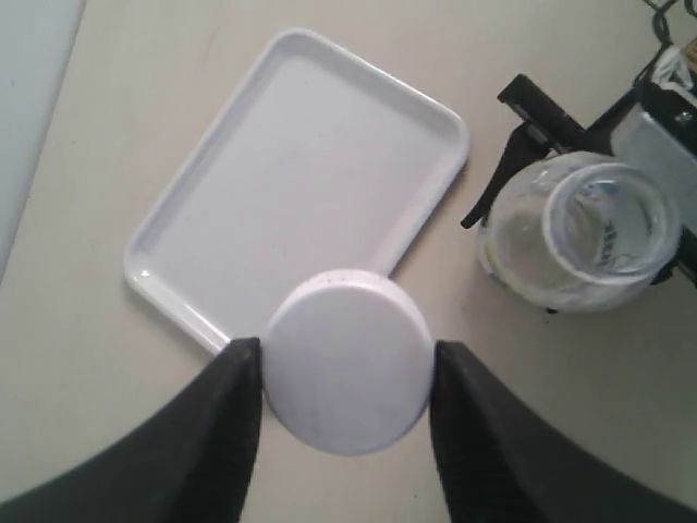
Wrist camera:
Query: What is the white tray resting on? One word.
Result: Table
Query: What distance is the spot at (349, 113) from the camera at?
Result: About 16.8 inches.
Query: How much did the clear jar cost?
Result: Can't tell from the photo.
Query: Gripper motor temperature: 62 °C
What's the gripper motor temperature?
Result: 62 °C
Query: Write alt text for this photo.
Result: A gripper holds a round white lid near a white tray, while a second robot gripper holds a clear jar on the right.
